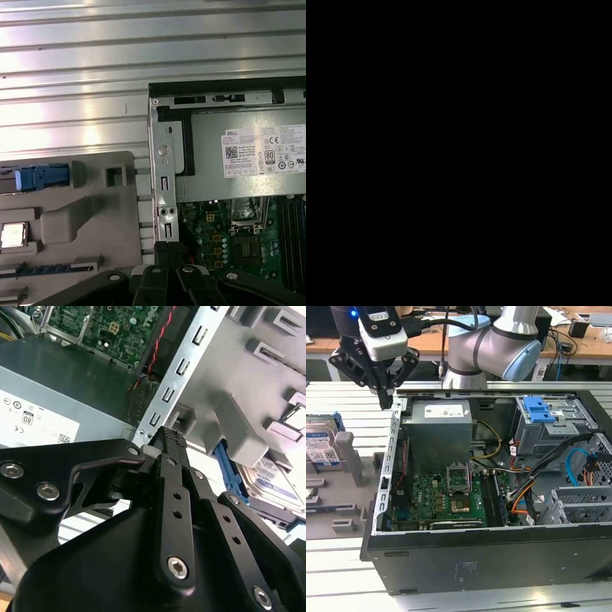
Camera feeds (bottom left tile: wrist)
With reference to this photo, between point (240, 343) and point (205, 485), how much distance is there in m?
0.266

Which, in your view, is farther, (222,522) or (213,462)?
(213,462)

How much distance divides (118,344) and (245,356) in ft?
0.535

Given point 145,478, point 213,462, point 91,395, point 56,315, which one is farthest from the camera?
point 213,462

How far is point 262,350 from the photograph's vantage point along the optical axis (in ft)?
0.980

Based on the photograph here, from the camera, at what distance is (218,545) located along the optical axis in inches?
3.24

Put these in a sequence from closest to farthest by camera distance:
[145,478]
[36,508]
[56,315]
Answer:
[36,508] < [145,478] < [56,315]

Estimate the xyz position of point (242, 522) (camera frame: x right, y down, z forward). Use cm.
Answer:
(3.8, 2.7, 10.8)

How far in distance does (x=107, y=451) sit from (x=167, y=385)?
9.7cm

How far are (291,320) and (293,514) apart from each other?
21.7 centimetres

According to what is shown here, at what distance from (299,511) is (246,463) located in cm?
9.1

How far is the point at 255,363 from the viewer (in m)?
0.327

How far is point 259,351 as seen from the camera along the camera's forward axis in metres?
0.298

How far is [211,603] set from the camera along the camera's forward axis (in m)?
0.066

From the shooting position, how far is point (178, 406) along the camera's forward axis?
34.7 centimetres

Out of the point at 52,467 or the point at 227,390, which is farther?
the point at 227,390

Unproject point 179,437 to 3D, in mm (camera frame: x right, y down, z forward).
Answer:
(17, -13, 158)

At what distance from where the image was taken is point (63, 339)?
0.288 meters

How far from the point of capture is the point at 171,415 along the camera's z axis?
0.340m

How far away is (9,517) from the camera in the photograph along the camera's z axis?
6.7 centimetres

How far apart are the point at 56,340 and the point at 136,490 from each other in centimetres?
25.2

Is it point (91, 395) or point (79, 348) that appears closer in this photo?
point (91, 395)

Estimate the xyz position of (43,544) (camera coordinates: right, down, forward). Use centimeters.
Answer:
(-3.0, 2.3, 6.8)
